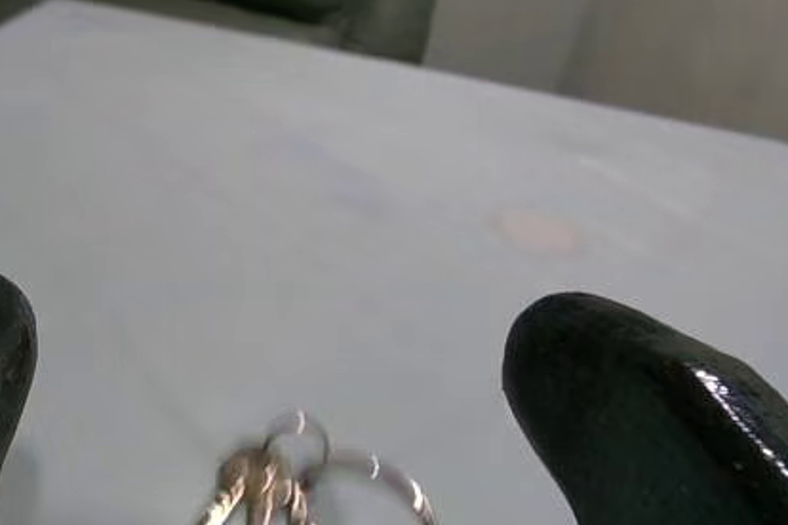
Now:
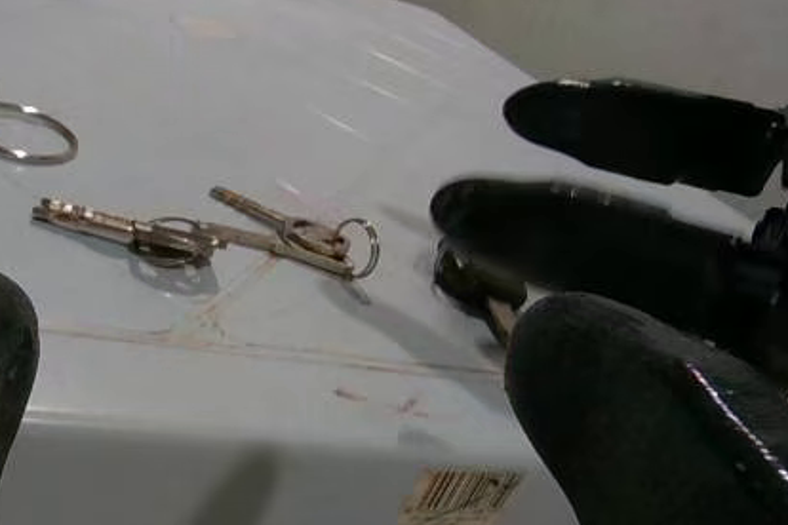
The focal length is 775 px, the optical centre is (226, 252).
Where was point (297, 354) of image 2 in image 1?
out of view
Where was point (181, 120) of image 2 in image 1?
hidden
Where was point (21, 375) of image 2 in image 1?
on the gripper
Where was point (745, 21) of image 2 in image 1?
out of view
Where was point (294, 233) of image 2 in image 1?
out of view
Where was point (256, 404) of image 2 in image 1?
out of view
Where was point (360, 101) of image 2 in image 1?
[762, 356]
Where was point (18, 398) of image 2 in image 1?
on the gripper
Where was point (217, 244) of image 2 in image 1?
out of view
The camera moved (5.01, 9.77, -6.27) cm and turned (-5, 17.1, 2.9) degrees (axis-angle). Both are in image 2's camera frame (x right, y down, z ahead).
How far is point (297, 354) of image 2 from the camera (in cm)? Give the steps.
Same point in image 1: out of view, so can't triangulate
Estimated depth ≈ 21.6 cm
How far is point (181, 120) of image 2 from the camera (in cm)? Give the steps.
Same point in image 1: hidden, so can't triangulate
Estimated depth ≈ 35.1 cm
